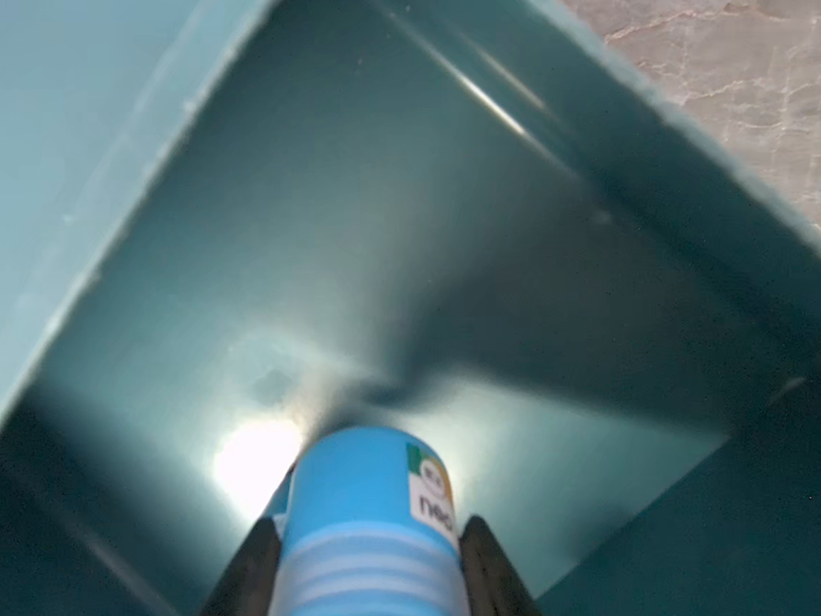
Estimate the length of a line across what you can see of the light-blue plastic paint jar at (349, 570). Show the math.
Actual size ~ 2.9 cm
Edge pixels: (278, 570), (461, 570)
Size in the image = 461 - 278 = 183 px
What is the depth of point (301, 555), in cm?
7.6
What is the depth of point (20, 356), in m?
0.063
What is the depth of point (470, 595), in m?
0.079
